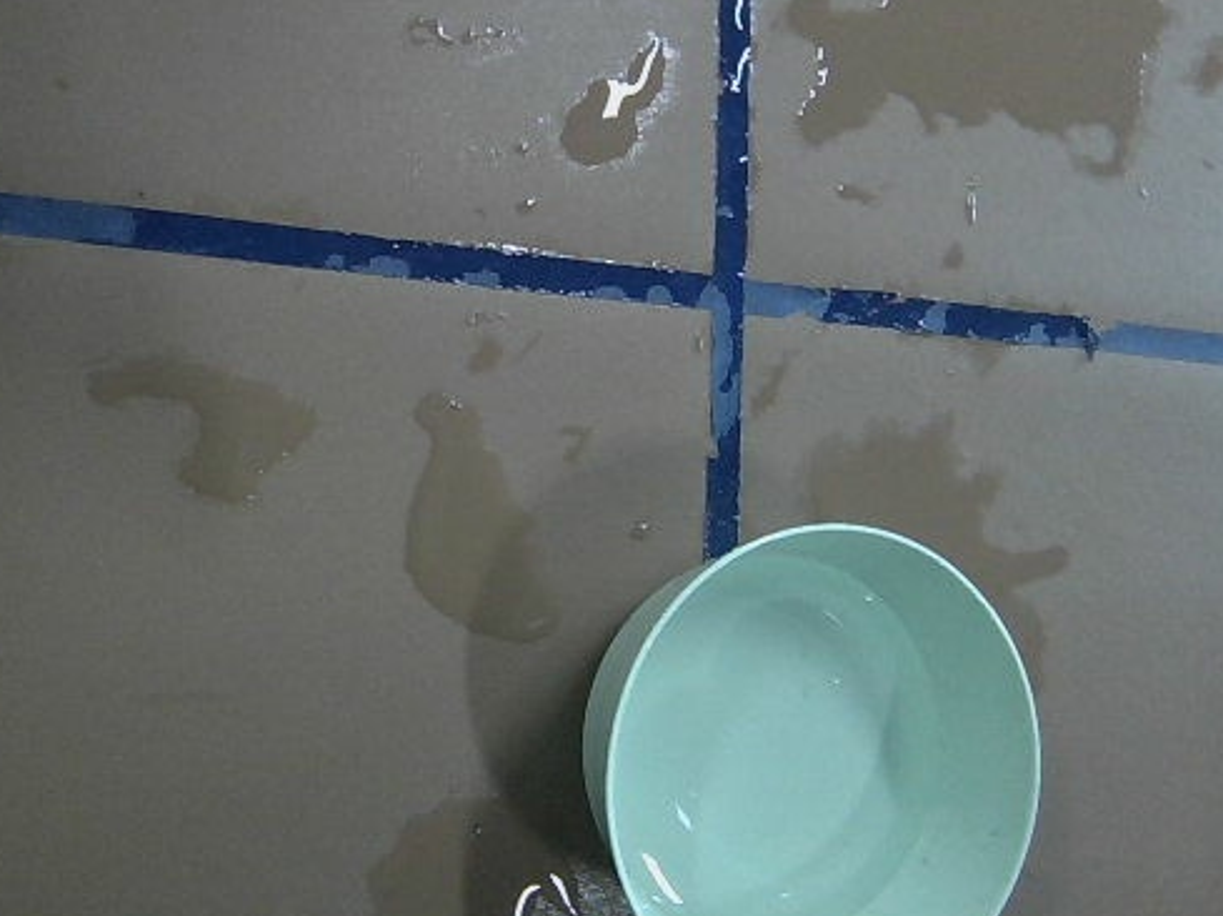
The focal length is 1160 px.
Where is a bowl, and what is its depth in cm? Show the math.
Location: (814, 722)
Edge pixels: (615, 860), (1028, 692)
Size in the image = sqrt((1028 - 615)**2 + (860 - 692)**2) = 446 px
True size ~ 11.4 cm
Depth = focal length * true size / size in the image = 1160 * 11.4 / 446 = 29.7 cm
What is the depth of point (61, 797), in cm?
27.1
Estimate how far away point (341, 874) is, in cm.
28.9
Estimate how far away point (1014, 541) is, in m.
0.350
